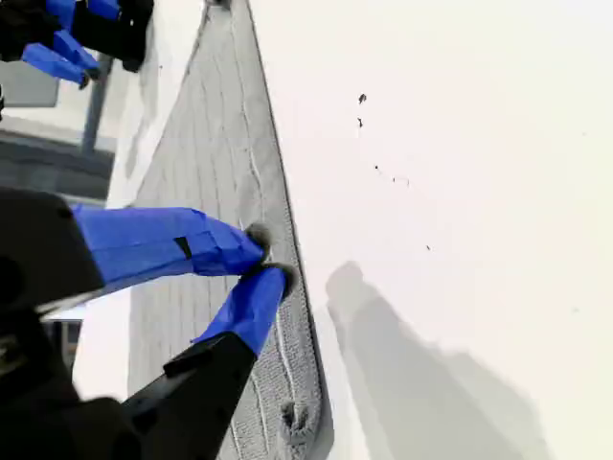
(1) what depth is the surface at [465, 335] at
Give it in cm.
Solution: Its depth is about 10.7 centimeters.
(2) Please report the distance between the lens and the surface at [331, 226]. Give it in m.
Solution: Depth: 0.158 meters.
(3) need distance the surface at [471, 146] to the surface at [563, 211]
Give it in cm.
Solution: About 3.0 centimeters, straight-line.
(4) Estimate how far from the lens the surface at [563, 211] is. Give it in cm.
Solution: About 9.2 centimeters from the camera.
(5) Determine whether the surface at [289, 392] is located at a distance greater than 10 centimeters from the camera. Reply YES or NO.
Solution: YES
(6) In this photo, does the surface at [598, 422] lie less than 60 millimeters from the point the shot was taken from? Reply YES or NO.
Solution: NO
